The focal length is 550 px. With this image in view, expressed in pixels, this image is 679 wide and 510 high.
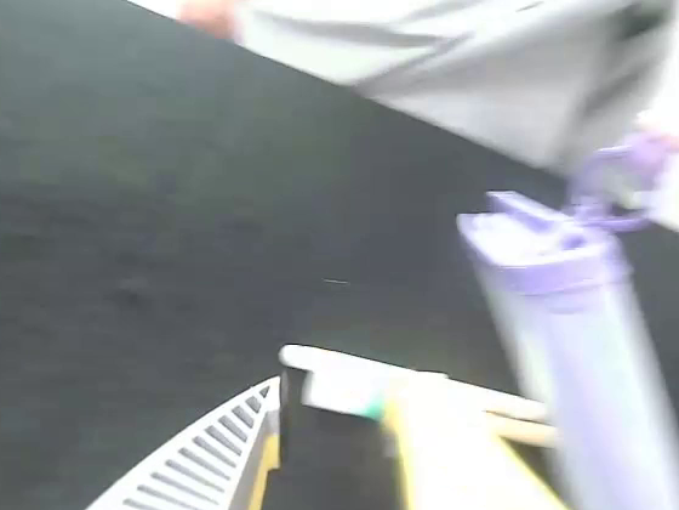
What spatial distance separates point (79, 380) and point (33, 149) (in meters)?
0.138

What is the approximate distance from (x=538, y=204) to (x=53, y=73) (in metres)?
0.358

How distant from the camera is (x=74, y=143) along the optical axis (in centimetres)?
30.9

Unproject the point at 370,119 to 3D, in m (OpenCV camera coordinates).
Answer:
(0.024, -0.104, 0.423)

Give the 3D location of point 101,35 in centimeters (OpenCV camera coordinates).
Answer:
(-16.2, -14.9, 36.9)

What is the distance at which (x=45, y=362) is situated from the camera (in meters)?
0.237

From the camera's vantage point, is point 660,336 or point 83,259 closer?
point 83,259

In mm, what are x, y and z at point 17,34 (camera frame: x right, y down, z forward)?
(-205, -140, 342)

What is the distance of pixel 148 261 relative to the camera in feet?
0.930

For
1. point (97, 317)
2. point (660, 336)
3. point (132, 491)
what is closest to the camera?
point (132, 491)

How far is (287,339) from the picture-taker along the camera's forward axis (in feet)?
0.946

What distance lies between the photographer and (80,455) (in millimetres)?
223

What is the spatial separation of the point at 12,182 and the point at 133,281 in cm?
8.4

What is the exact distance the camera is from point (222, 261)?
0.300 meters

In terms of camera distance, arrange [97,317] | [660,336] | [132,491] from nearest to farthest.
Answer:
1. [132,491]
2. [97,317]
3. [660,336]

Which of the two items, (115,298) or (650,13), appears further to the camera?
(650,13)

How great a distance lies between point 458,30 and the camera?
47.7 cm

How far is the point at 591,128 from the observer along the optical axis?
0.544m

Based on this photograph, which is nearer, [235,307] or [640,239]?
[235,307]

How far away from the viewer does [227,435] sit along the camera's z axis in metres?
0.101

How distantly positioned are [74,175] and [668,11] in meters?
0.458

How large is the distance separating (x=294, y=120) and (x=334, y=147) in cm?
3.4

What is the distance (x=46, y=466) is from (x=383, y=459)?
14.9cm
